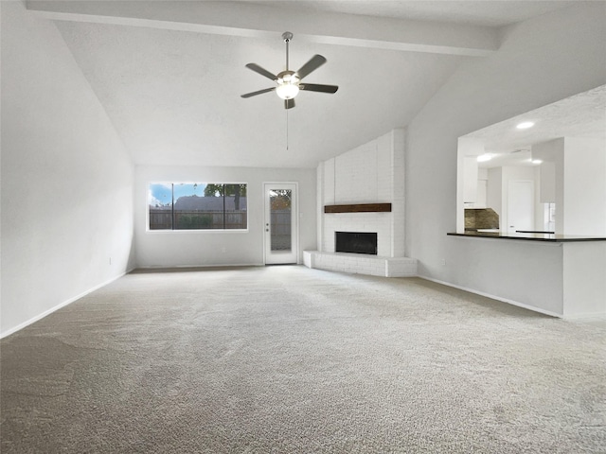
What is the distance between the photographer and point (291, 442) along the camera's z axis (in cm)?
154

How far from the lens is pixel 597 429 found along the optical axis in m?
1.63

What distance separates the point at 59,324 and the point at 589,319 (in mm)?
5585

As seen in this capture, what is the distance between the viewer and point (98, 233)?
17.2ft

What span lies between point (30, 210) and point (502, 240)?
5.57m

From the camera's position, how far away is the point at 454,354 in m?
2.55

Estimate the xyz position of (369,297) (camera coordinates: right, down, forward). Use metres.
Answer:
(0.92, 0.97, 4.49)

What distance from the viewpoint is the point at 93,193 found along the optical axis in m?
5.08

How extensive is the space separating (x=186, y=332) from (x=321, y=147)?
505 cm

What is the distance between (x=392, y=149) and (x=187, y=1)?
14.1ft

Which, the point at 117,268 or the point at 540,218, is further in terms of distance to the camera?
the point at 540,218

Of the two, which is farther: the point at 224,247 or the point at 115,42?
the point at 224,247

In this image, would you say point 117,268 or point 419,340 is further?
point 117,268

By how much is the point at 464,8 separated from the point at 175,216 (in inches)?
266

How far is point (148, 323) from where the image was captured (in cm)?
341

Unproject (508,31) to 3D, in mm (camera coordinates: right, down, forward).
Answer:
(2522, -2394, 3982)

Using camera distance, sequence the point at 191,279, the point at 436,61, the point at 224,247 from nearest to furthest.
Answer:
1. the point at 436,61
2. the point at 191,279
3. the point at 224,247

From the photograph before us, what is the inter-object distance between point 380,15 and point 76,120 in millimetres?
4167

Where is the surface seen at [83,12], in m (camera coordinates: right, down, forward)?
(-2.19, -2.14, 3.25)

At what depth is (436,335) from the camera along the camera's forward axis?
9.77ft

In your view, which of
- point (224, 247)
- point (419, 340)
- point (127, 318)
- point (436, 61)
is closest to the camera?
point (419, 340)

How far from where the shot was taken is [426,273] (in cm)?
586

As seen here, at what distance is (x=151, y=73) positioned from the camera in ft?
15.1
